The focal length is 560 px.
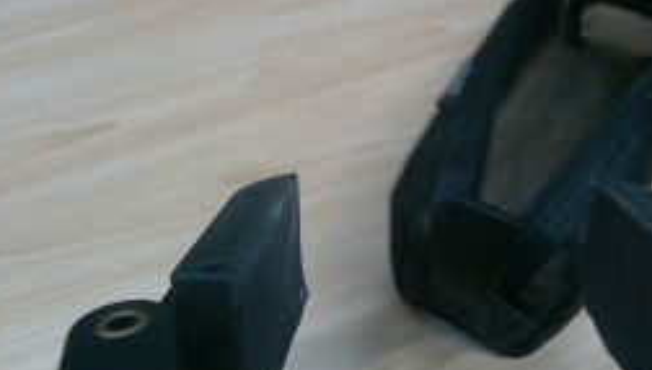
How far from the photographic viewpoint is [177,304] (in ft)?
0.248

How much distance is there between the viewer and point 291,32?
1.019 feet

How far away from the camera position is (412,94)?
0.905ft

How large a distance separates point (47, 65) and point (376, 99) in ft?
0.536

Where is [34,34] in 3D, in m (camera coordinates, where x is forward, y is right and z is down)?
(0.313, -0.150, -0.078)

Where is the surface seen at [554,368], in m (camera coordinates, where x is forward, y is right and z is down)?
(0.184, 0.079, 0.064)

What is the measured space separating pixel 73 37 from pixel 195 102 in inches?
3.37

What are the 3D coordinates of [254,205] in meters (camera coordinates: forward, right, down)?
(0.096, -0.012, 0.004)

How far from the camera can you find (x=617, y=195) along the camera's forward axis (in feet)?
0.296

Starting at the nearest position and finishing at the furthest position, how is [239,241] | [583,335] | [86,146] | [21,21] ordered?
[239,241]
[583,335]
[86,146]
[21,21]

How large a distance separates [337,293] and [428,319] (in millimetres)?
35

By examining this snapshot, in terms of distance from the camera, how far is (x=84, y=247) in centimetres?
22.6

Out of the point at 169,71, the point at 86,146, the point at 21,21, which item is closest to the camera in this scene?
the point at 86,146

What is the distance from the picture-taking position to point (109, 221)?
9.18 inches

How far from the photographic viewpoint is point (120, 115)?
0.893 ft

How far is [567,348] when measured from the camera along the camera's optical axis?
0.188 metres

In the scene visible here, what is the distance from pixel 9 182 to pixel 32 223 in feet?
0.088

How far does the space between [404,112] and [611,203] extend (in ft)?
0.597

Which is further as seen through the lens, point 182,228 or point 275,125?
point 275,125

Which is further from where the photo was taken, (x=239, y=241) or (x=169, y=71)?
(x=169, y=71)

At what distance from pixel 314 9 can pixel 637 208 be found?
26.7cm

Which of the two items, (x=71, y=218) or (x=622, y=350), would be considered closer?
(x=622, y=350)

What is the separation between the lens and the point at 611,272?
8.9 centimetres
